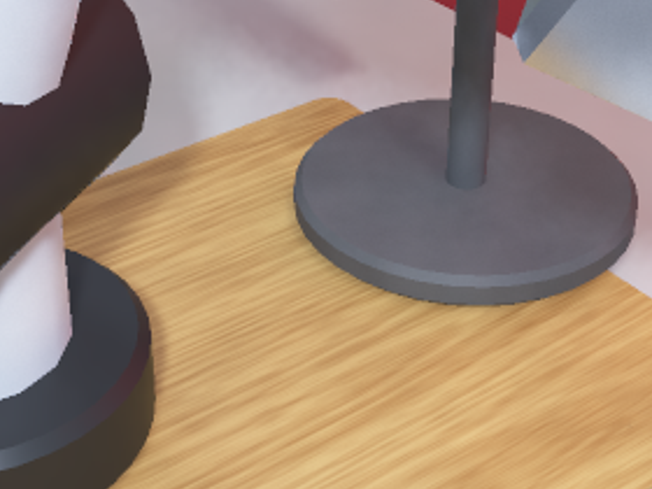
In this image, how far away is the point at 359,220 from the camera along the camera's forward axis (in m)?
0.59

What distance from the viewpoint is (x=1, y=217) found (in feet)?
1.36

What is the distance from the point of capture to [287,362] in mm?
544

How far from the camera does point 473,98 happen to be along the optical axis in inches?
23.11

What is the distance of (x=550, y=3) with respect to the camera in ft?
0.91

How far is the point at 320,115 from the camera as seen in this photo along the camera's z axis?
68.5cm
